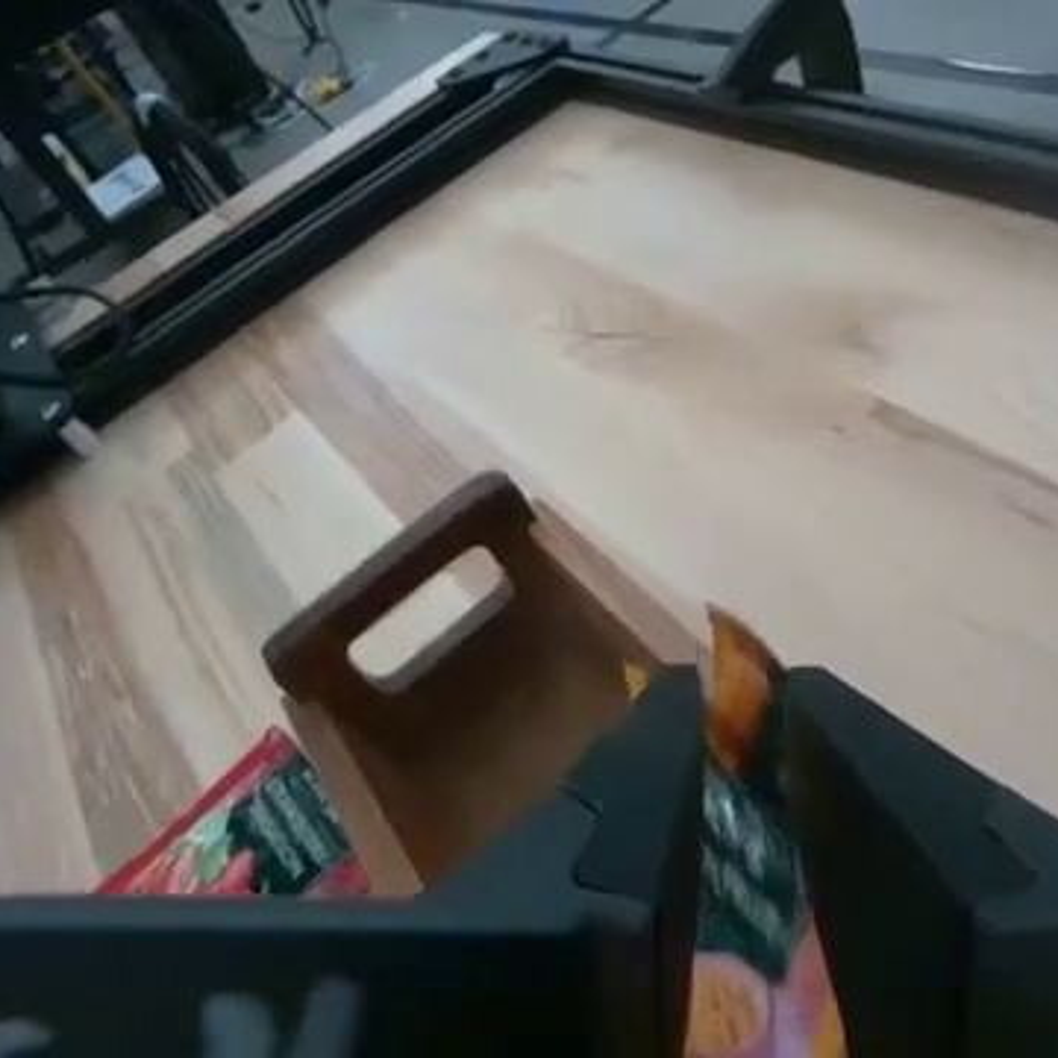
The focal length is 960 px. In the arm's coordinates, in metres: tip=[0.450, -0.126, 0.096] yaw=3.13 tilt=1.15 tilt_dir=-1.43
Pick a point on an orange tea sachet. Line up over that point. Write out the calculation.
Orange tea sachet: at (736, 771)
Spot straight below the gripper: (882, 1004)
Error right in the picture ≈ -0.011 m
Error up in the picture ≈ 0.015 m
Picture right, in the arm's axes = (cos(yaw), sin(yaw)) = (cos(3.13), sin(3.13)) = (-1.000, 0.012)
Picture up, in the arm's axes = (-sin(yaw), cos(yaw)) = (-0.012, -1.000)
Move = error right × picture right + error up × picture up = -0.011 × (-1.000, 0.012) + 0.015 × (-0.012, -1.000) = (0.011, -0.015) m
New position = tip + move = (0.450, -0.126) + (0.011, -0.015) = (0.461, -0.141) m
Distance to move = √(0.011² + (-0.015)²) = 0.019 m
Lined up before the move (within 0.02 m)? 0.019 < 0.02, so yes
